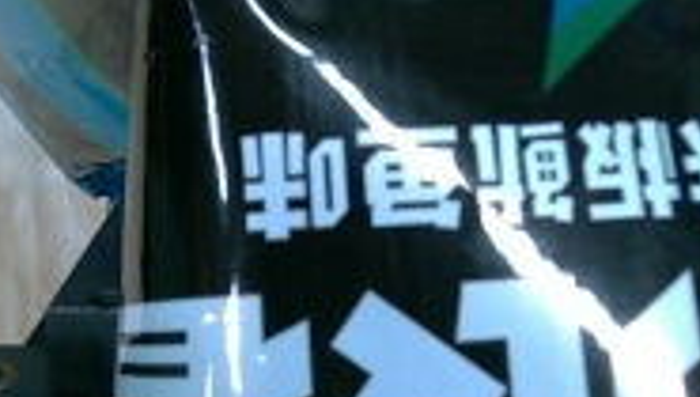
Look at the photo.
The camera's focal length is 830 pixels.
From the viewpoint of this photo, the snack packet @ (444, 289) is 62 millimetres away.
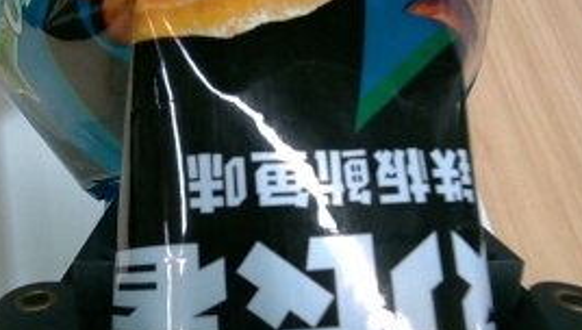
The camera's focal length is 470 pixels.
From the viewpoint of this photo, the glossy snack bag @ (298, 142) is 65 millimetres away.
